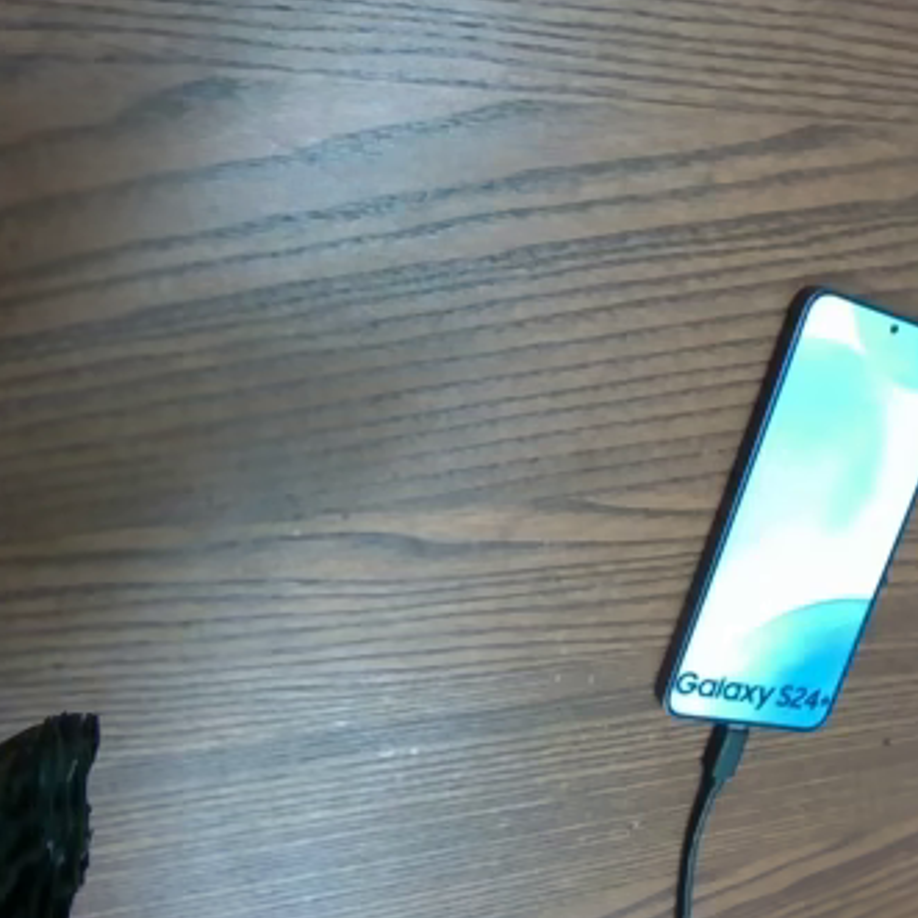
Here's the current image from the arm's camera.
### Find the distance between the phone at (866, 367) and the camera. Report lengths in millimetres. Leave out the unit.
308

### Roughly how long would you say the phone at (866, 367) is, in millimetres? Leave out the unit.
155

